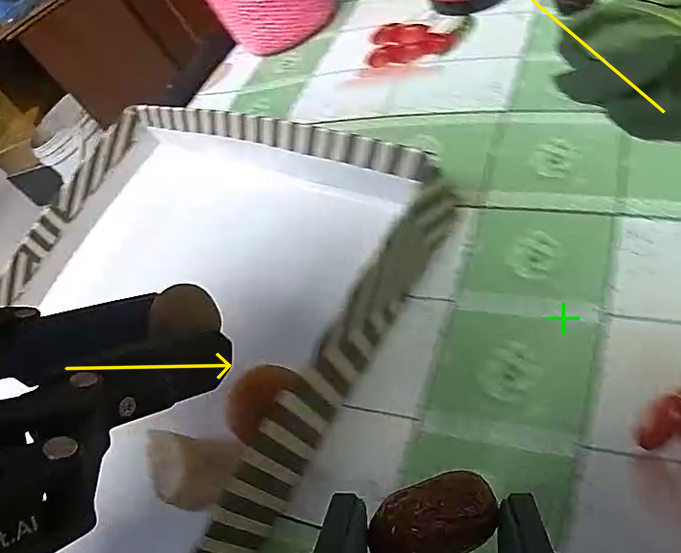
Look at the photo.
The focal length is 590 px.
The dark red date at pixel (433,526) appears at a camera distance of 111mm.
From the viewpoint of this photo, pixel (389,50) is 344mm away.
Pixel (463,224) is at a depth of 242mm.
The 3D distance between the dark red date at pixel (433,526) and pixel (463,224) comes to 153mm.
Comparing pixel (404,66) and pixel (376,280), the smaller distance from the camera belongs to pixel (376,280).
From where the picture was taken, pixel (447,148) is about 272mm away.
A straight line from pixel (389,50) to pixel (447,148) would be 109mm long.
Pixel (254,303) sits 262mm from the camera.
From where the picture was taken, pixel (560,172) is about 236mm away.
